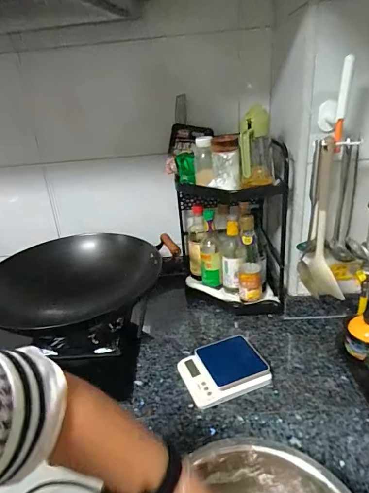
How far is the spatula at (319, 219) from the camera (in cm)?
75.4
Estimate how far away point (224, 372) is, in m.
0.749
